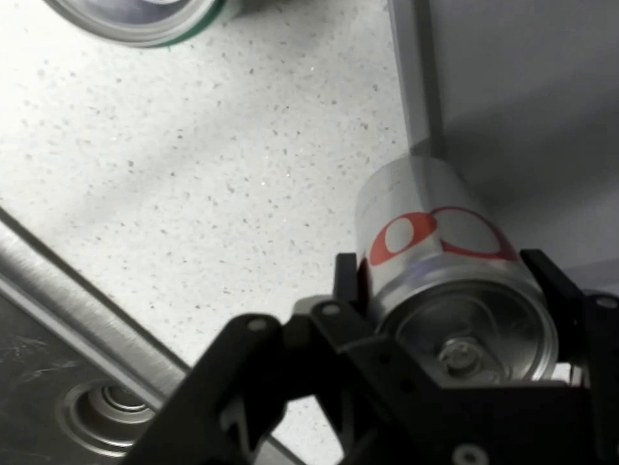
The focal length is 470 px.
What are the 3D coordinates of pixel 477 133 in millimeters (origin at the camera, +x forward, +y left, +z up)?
(241, -88, 52)

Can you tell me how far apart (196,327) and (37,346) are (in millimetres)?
106

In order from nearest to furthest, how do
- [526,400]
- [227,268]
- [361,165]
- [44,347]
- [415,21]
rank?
[526,400], [415,21], [361,165], [227,268], [44,347]

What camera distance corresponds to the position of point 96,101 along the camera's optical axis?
245 mm

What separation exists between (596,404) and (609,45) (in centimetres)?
21.1

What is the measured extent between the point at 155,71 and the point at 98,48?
0.090ft

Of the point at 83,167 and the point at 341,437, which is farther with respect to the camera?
the point at 83,167

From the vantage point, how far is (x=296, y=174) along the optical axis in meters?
0.255

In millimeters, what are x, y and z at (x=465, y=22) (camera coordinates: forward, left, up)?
(219, -74, 99)

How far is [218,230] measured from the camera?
0.890ft

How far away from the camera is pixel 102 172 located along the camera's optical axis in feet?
0.855

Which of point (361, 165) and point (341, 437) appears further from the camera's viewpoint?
point (361, 165)

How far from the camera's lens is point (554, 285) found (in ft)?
0.439

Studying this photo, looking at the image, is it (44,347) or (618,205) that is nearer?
(618,205)

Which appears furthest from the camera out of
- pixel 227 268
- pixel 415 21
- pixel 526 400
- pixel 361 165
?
pixel 227 268

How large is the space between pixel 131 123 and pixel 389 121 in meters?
0.130

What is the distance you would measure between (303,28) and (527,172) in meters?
0.140

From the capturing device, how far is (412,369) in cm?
9.2

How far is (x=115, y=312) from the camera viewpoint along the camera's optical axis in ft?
0.988

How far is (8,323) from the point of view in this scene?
31.0 centimetres

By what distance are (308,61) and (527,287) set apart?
0.510 feet

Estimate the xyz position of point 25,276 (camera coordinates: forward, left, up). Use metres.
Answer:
(0.292, 0.164, -0.026)

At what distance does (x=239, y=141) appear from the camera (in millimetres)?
248
